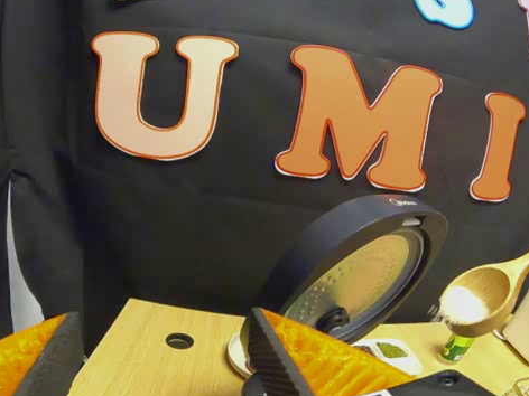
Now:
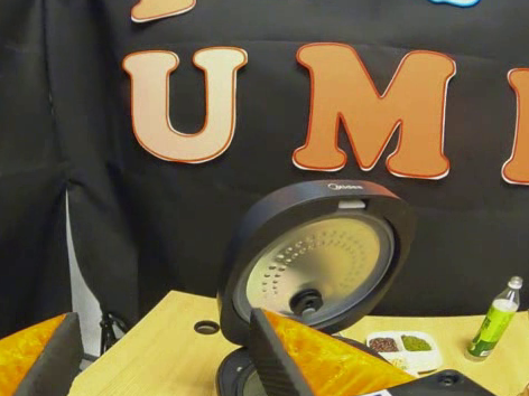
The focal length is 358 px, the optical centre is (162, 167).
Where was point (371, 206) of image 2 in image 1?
[423, 223]
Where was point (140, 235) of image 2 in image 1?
[89, 235]
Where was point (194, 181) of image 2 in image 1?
[161, 180]
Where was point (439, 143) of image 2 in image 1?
[419, 157]
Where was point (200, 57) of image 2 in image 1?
[184, 45]
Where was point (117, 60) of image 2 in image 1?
[85, 40]
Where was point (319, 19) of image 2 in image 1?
[316, 21]
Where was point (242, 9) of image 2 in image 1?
[235, 0]
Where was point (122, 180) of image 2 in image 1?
[73, 173]
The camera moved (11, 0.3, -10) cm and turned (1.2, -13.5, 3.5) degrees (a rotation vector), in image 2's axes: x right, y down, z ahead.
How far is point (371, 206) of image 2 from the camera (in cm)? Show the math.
Match in image 1: (423, 223)
Lens distortion: too large to triangulate
Estimated depth ≈ 30.8 cm
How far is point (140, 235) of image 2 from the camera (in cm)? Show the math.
Match in image 1: (89, 235)
Lens distortion: too large to triangulate
Estimated depth ≈ 108.9 cm
